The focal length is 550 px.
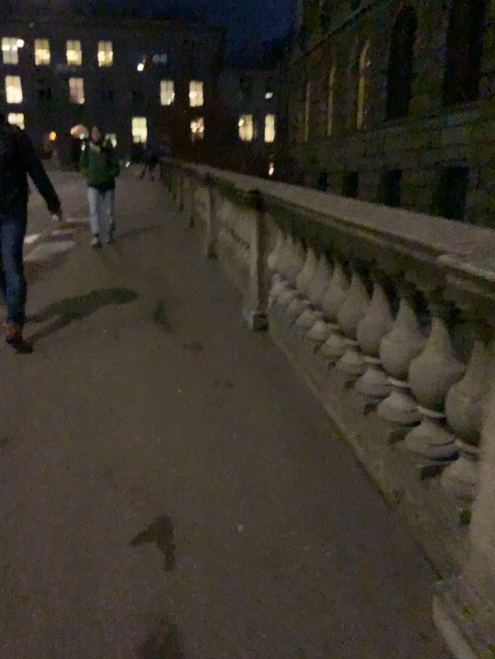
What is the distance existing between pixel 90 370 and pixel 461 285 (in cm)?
275

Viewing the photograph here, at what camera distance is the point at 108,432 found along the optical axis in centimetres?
278

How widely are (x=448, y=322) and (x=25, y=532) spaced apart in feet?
5.53

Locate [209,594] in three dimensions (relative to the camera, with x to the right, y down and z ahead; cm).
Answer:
(-12, 86, 174)

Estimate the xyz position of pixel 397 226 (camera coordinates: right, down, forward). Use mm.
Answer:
(501, -319, 1838)

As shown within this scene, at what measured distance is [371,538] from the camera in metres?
1.93

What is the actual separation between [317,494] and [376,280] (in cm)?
93

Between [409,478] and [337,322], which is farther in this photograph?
[337,322]

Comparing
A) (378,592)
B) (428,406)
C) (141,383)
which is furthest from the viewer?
(141,383)

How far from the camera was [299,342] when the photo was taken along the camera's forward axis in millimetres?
3404

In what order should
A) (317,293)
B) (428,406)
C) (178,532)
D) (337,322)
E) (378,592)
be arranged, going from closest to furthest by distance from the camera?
(378,592), (428,406), (178,532), (337,322), (317,293)

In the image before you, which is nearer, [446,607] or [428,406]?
[446,607]

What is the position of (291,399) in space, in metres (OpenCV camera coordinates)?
(0.25, 0.42, 3.05)

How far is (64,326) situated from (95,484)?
2.44 m

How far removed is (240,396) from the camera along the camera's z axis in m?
3.12

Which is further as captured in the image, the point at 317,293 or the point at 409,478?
the point at 317,293

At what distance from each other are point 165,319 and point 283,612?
3207 millimetres

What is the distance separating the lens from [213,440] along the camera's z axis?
2670 mm

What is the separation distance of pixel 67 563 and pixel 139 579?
0.28 metres

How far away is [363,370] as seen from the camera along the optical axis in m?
2.56

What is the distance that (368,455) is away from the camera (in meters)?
2.30

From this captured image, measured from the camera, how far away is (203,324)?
442cm

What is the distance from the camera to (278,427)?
2750 mm
